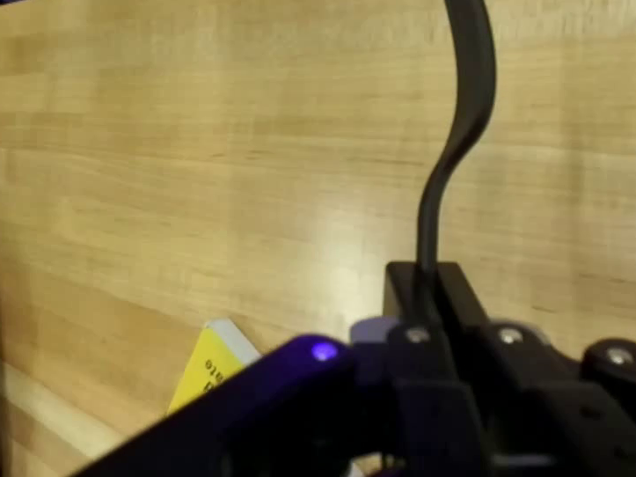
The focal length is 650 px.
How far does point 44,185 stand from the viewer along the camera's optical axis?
0.430 metres

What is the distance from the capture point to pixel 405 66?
24.2 centimetres

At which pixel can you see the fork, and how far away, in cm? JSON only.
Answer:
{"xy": [475, 79], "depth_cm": 15.1}

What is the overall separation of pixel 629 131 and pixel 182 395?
22.7 centimetres

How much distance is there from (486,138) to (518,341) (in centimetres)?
11.0

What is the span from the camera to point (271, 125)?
28.9 cm

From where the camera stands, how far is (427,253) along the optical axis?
0.168m

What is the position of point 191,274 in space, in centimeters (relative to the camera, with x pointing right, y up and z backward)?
(-6.5, -1.8, -32.9)

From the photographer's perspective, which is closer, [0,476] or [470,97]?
[470,97]

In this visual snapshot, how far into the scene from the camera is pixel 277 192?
0.287m

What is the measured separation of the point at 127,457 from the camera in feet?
0.298

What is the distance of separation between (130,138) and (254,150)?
101 mm

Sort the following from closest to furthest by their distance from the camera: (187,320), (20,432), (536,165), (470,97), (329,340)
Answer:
(329,340) → (470,97) → (536,165) → (187,320) → (20,432)

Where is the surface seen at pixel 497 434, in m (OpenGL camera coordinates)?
(0.033, -0.037, -0.121)

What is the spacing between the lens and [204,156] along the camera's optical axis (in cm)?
31.9

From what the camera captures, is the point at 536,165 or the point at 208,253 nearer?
the point at 536,165

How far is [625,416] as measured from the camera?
96mm

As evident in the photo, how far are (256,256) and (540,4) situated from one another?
0.158m
